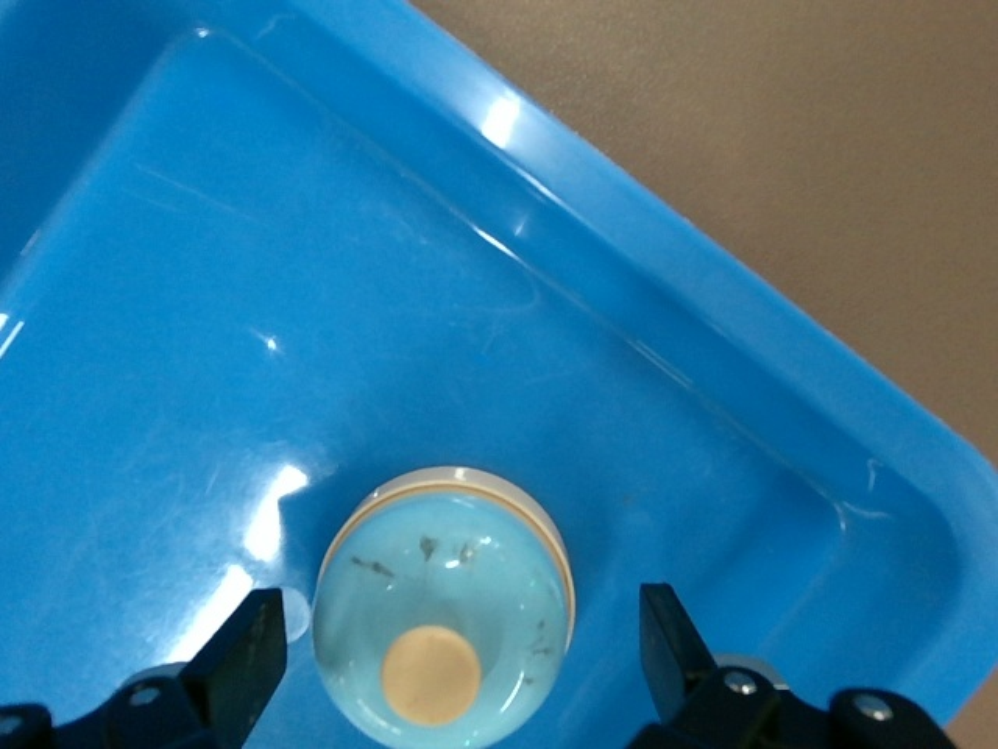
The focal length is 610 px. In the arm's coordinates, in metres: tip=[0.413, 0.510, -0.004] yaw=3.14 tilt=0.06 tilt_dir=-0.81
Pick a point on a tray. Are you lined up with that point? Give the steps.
Tray: at (317, 266)
Going straight down, the gripper lands at: (462, 596)
Error right in the picture ≈ -0.035 m
Error up in the picture ≈ 0.090 m
Picture right, in the arm's axes = (cos(yaw), sin(yaw)) = (cos(3.14), sin(3.14)) = (-1.000, 0.002)
Picture up, in the arm's axes = (-sin(yaw), cos(yaw)) = (-0.002, -1.000)
Move = error right × picture right + error up × picture up = -0.035 × (-1.000, 0.002) + 0.090 × (-0.002, -1.000) = (0.035, -0.090) m
Target = tip + move = (0.413, 0.510) + (0.035, -0.090) = (0.448, 0.420) m
Distance to move = √(0.035² + (-0.090)²) = 0.097 m
Lined up (within 0.02 m)? 0.097 ≥ 0.02, so no
